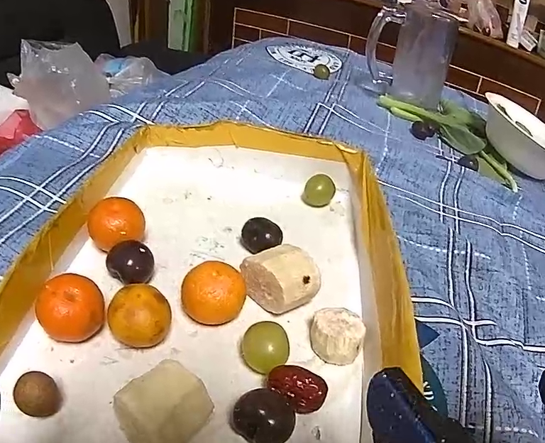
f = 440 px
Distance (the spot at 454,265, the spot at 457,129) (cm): 26.4
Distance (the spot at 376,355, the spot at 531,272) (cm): 21.0
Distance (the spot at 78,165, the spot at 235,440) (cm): 24.8
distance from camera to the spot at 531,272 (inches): 12.9
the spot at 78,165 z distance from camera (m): 0.322
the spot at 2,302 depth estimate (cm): 17.0
